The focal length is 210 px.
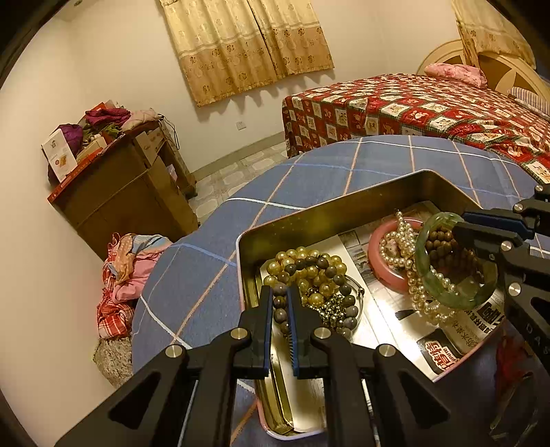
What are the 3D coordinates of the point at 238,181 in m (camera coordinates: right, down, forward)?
(-0.344, -0.486, 1.791)

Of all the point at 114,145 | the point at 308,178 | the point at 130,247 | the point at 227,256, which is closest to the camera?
the point at 227,256

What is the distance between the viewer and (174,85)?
143.6 centimetres

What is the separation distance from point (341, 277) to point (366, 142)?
27.5cm

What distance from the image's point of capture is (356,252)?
0.18m

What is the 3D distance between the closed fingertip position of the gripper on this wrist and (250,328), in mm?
49

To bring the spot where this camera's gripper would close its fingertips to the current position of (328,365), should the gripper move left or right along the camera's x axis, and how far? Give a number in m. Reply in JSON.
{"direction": "right", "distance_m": 0.018}

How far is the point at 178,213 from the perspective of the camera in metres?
1.10

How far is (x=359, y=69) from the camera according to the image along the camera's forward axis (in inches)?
73.40

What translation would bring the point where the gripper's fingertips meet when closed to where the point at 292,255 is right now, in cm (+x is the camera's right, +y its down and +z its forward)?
(1.2, -2.0, 3.5)

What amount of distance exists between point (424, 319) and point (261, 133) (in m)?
2.31

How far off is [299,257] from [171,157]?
176.6 cm

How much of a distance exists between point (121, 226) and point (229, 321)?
3.617 ft

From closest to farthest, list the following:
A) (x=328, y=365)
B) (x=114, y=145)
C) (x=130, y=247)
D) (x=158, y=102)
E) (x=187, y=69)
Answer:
(x=328, y=365), (x=114, y=145), (x=130, y=247), (x=187, y=69), (x=158, y=102)

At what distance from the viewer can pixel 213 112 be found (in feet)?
5.81

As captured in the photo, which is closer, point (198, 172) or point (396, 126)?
point (396, 126)

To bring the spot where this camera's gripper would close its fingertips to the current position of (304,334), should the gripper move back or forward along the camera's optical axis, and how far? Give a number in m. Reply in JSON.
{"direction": "back", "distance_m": 0.053}

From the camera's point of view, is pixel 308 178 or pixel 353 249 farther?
pixel 308 178

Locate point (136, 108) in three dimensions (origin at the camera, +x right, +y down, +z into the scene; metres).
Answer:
(-1.338, -1.224, 1.405)

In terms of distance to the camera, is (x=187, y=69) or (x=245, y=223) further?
(x=187, y=69)

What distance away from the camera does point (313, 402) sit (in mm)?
105

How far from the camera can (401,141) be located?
29.8 cm

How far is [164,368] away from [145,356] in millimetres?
150

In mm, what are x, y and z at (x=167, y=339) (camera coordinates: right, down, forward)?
(-102, 95, 160)

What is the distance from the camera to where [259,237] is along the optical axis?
181 mm

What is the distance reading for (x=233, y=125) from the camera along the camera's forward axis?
1.93m

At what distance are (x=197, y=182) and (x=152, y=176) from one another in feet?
4.07
